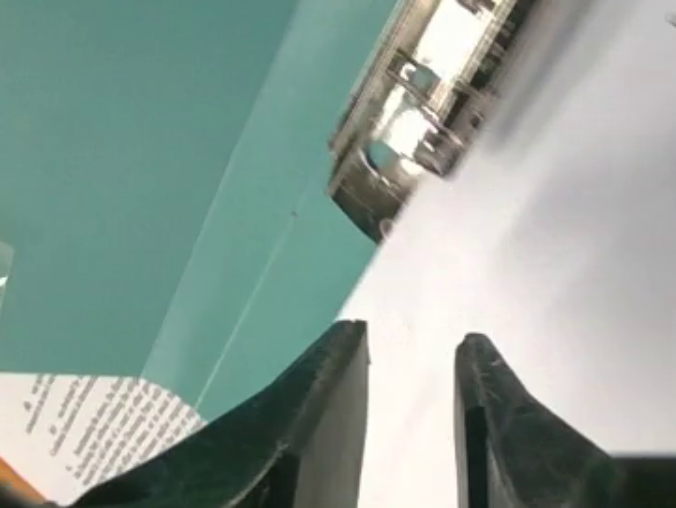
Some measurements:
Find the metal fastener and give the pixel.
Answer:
x=463, y=14
